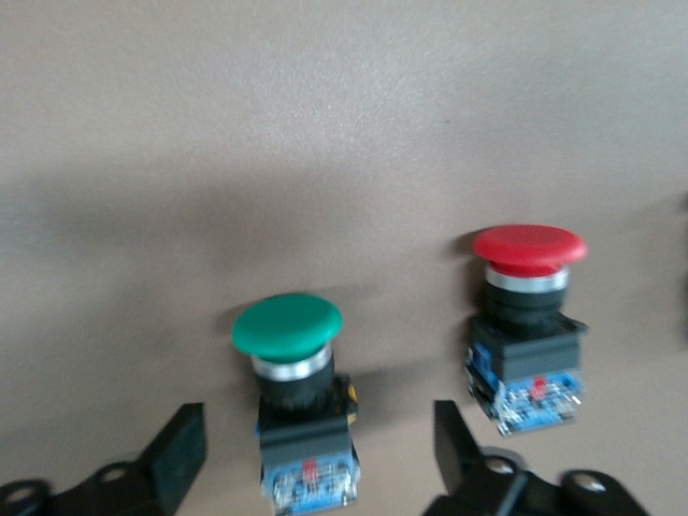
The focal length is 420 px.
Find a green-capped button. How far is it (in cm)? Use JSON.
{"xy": [285, 328], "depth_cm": 13.8}
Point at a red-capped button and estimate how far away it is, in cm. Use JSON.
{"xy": [519, 249], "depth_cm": 14.3}
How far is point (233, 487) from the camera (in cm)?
17.3
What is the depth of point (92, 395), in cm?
15.3
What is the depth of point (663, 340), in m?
0.195
